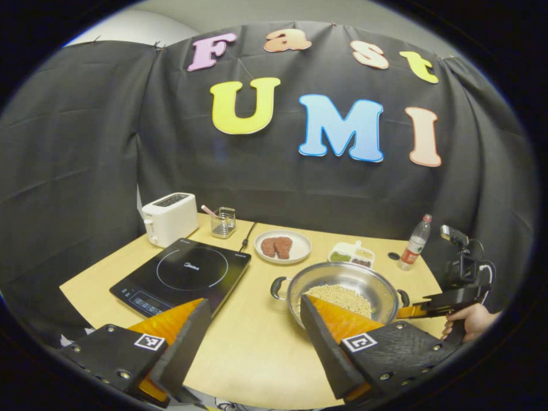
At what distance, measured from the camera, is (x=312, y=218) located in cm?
87.9

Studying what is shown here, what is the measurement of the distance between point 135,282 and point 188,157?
75.9 centimetres

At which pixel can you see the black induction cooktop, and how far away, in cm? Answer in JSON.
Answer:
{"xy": [180, 273], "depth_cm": 44.3}

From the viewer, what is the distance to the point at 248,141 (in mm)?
818

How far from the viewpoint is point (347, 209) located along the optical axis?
32.54 inches

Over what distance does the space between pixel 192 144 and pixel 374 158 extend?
2.910ft

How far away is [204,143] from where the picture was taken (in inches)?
33.78

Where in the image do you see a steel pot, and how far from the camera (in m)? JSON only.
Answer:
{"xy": [319, 279], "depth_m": 0.480}

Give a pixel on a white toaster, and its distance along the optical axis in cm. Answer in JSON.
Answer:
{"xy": [169, 219], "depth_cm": 61.1}

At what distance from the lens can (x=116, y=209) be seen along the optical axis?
32.76 inches

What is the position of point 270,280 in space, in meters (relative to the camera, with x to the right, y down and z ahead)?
(-0.007, 0.255, 0.520)

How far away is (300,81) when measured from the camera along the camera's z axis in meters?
0.668

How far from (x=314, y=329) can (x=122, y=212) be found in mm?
1223

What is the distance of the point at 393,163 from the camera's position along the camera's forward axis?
709mm

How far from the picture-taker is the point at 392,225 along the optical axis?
79.3 centimetres

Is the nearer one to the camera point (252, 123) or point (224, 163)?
point (252, 123)

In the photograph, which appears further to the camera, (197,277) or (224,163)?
(224,163)

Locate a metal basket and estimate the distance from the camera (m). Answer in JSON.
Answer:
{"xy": [223, 221], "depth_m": 0.739}

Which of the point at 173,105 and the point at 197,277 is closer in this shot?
the point at 197,277

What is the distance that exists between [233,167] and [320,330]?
34.13 inches

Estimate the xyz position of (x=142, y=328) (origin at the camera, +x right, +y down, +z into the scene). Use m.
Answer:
(-0.083, 0.092, 0.073)
